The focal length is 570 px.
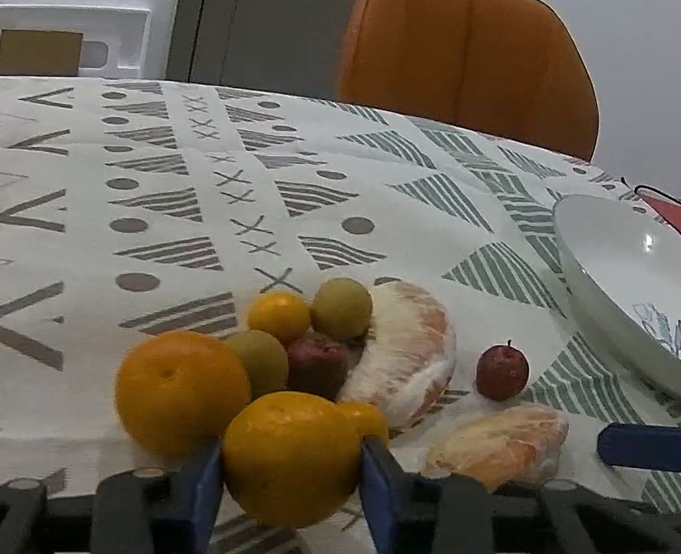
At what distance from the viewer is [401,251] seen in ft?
1.03

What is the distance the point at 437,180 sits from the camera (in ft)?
1.33

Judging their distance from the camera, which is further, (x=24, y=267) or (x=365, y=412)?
(x=24, y=267)

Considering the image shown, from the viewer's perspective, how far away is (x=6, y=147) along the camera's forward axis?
0.983 feet

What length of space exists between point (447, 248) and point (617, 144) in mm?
1050

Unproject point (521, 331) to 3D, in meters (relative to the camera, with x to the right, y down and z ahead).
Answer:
(0.096, 0.028, 0.290)

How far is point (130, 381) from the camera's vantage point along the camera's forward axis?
0.16m

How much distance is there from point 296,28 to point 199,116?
4.386 feet

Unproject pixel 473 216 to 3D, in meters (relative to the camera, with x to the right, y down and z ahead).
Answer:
(0.090, -0.042, 0.380)

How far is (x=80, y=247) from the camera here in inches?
9.37

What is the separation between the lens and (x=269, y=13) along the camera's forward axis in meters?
1.53

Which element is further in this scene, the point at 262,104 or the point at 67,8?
the point at 67,8

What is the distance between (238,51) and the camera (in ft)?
5.18

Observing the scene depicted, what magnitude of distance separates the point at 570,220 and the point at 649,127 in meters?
0.92

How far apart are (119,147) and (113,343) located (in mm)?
174

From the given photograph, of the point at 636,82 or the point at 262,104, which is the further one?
the point at 636,82

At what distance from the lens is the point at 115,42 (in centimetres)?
143.1
